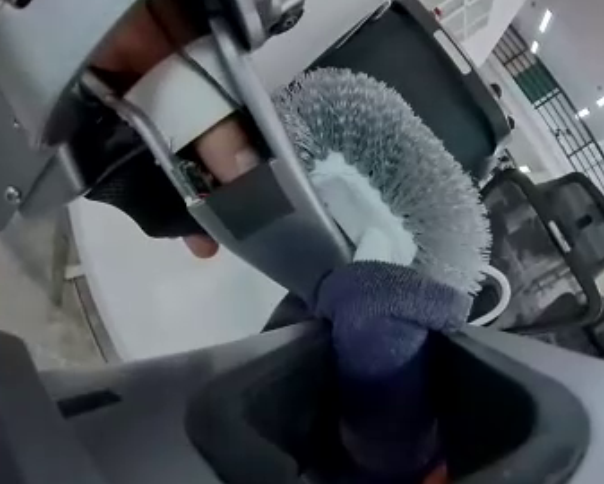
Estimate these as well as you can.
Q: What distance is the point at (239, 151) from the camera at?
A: 0.090 m
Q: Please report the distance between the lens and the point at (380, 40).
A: 0.545 m
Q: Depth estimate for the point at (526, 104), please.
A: 3.362 m
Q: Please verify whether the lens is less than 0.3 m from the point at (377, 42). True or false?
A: False
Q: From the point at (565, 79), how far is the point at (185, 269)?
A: 6.337 m
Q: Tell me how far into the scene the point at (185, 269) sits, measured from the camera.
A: 0.482 m
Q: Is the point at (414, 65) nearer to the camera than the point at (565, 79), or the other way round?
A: The point at (414, 65)
